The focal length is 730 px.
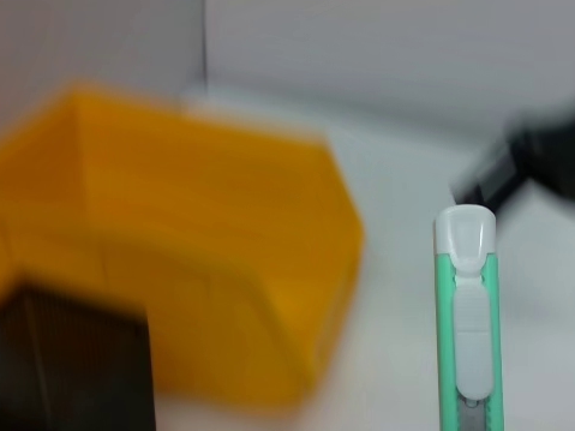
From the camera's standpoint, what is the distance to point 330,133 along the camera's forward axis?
72.4 centimetres

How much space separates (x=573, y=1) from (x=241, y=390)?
0.494 meters

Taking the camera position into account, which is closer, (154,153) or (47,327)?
(47,327)

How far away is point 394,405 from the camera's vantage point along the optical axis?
0.441 meters

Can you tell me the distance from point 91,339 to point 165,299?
83 millimetres

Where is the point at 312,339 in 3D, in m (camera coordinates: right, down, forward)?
(0.014, 0.069, 0.403)

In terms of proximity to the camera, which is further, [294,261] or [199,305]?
[294,261]

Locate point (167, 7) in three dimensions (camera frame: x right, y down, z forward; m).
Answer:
(-0.115, -0.200, 0.716)

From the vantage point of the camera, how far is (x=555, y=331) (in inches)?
19.72

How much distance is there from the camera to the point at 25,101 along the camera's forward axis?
54.6 centimetres

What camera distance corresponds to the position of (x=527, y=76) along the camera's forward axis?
73.6 centimetres

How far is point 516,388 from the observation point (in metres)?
0.456

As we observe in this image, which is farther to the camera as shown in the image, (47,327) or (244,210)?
(244,210)

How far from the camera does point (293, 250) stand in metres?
0.510

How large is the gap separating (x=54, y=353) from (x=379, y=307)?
0.829 ft

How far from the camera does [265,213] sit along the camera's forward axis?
0.508 m

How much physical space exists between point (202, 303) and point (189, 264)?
0.089 ft

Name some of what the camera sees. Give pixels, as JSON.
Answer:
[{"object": "knife", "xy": [468, 371]}]
